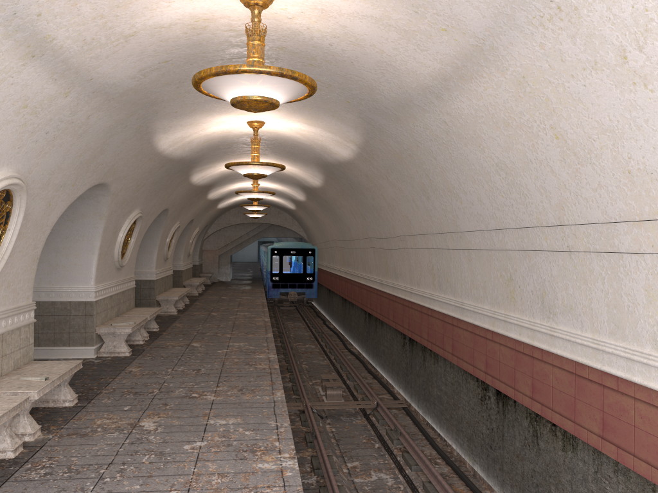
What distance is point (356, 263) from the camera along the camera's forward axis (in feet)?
52.4

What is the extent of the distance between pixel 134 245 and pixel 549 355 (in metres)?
9.55

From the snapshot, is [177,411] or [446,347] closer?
[177,411]

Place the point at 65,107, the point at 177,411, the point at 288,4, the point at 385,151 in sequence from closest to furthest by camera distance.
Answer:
the point at 288,4 < the point at 65,107 < the point at 177,411 < the point at 385,151

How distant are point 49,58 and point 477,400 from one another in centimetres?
630

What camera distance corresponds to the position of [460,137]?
593cm

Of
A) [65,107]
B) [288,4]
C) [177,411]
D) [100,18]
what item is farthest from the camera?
[177,411]

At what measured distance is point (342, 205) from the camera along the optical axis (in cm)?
1457

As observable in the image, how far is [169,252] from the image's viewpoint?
58.0 feet

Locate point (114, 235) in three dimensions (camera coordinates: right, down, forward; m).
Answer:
(-3.96, -0.20, 10.54)

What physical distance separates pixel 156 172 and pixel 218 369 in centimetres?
391

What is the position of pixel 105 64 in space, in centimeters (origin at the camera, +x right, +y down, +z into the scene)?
(-205, -167, 522)

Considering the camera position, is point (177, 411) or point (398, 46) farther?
point (177, 411)

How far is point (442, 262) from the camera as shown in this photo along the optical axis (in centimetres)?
856

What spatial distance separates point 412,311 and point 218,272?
68.3 feet

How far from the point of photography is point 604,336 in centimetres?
467

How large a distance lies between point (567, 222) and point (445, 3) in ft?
7.00

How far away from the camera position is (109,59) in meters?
5.16

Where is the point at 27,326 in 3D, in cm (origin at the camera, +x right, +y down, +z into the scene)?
(-365, 97, 690)

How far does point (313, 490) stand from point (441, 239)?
3.84m

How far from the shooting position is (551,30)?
11.9ft

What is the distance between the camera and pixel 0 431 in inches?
206

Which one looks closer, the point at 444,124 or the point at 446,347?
the point at 444,124
